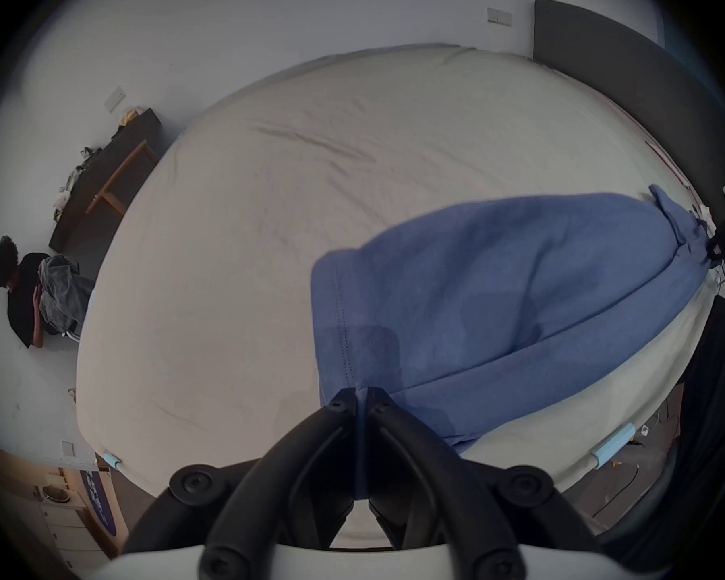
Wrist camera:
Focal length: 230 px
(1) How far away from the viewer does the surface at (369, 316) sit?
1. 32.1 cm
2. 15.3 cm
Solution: 2
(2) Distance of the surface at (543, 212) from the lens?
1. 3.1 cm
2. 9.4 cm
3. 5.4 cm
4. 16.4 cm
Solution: 4
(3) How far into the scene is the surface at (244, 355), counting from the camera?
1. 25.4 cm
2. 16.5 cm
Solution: 2
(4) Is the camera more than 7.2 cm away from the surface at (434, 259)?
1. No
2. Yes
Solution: 2
